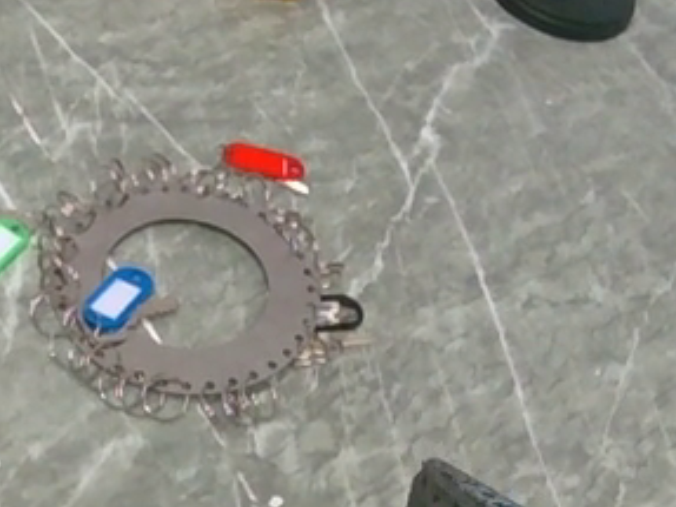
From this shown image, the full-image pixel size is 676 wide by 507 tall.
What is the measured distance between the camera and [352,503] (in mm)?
474

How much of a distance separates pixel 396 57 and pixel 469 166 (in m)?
0.101

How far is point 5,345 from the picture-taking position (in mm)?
473

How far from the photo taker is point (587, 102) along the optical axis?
73.1 cm

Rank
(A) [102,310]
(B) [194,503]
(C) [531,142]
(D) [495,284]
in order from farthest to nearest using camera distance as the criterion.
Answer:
(C) [531,142] → (D) [495,284] → (A) [102,310] → (B) [194,503]

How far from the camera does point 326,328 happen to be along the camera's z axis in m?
0.537

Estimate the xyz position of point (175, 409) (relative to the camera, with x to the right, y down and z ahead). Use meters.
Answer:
(-0.078, 0.074, 0.478)

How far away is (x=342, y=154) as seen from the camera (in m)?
0.629

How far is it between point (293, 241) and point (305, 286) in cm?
3.1

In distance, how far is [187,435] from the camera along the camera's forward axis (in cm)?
47.1

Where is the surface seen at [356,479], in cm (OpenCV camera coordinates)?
(0.8, 10.7, 48.2)

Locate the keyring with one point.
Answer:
(224, 343)

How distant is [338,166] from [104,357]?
0.204m

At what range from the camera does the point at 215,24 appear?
67.8 cm

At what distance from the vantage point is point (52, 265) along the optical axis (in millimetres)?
512

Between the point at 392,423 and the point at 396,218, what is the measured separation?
14.2 cm

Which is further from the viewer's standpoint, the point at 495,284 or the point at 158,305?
the point at 495,284

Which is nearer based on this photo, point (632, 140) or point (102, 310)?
point (102, 310)
